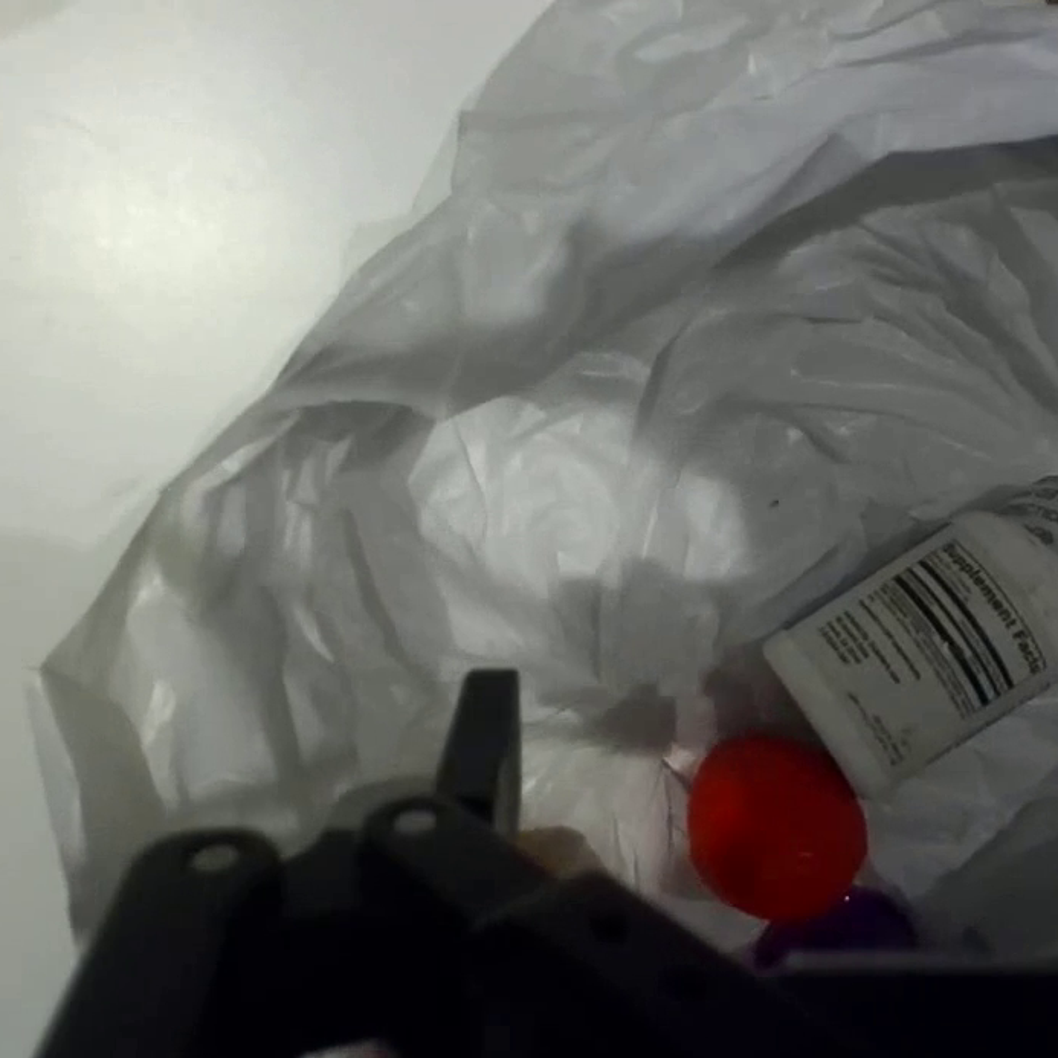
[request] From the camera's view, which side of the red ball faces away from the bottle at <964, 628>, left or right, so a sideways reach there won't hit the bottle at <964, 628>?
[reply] Left.
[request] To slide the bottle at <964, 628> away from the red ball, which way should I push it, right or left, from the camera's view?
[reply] Right.
